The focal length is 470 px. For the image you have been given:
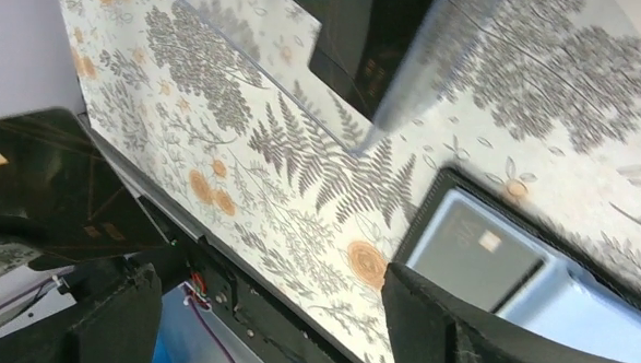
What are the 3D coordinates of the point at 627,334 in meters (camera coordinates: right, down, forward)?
(0.140, 0.070, 0.225)

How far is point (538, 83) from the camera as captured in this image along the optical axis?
21.6 centimetres

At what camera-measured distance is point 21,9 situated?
1.931 ft

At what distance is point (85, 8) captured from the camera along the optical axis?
49.1 centimetres

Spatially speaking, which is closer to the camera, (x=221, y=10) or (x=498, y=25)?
(x=498, y=25)

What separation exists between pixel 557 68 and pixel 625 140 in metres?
0.039

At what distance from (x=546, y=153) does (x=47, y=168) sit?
206mm

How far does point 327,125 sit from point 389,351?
191 millimetres

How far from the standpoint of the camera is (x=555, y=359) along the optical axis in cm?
7.7

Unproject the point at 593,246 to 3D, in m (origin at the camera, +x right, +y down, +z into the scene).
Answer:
(0.126, 0.031, 0.230)

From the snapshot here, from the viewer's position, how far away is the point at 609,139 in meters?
0.207

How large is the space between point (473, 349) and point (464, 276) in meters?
0.204

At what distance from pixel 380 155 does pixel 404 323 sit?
0.178 meters

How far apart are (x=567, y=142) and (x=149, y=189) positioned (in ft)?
1.617

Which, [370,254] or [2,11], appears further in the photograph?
[2,11]

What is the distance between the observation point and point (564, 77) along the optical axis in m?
0.209

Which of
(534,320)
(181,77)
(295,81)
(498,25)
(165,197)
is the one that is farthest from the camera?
(165,197)

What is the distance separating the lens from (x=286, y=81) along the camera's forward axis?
32.5cm

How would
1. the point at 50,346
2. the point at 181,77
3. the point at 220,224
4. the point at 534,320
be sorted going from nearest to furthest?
the point at 50,346, the point at 534,320, the point at 181,77, the point at 220,224

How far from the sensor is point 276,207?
0.401 meters

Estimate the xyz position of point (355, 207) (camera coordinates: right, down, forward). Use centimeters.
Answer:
(2.3, 1.8, 33.2)

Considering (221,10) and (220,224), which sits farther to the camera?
(220,224)

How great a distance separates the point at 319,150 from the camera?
33.3cm
